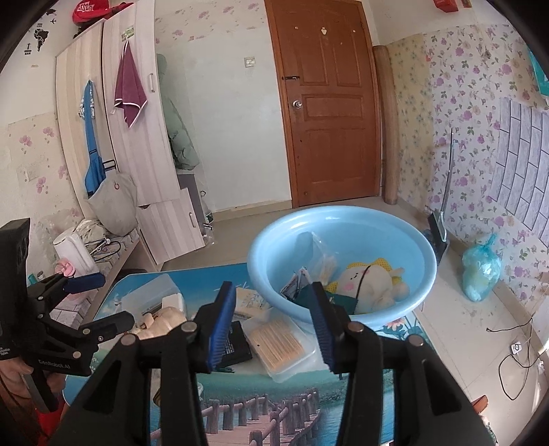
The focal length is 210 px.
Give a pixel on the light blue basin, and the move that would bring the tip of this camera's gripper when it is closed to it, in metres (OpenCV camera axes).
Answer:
(261, 247), offset (-0.016, -0.014, 0.168)

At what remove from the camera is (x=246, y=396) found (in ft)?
0.611

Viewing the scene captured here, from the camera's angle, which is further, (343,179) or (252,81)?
(343,179)

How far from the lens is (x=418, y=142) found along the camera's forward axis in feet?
4.018

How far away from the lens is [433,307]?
771 millimetres

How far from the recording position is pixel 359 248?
0.345 m

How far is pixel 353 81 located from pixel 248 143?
104.7cm

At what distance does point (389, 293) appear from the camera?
7.90 inches

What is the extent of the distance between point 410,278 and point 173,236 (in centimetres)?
120.5

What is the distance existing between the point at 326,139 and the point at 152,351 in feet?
5.859

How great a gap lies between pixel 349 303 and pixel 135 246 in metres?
1.171

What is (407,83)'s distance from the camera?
107.2 centimetres

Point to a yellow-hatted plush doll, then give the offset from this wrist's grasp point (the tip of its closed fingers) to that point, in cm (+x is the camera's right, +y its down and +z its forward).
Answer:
(367,281), offset (11.7, 2.6, 10.8)

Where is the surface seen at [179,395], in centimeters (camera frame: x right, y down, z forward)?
(-2.7, 4.7, 4.3)

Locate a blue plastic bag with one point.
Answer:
[480, 271]

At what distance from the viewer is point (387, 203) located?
5.642 feet

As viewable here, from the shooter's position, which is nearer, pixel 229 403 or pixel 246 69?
pixel 229 403

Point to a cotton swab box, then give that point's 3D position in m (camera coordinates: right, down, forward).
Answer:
(278, 343), at (0.008, 0.141, 0.239)

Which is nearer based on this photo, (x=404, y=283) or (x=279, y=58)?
(x=404, y=283)

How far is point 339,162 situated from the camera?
168.9 centimetres

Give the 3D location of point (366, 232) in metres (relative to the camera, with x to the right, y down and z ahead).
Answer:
(0.164, 0.002, 0.338)
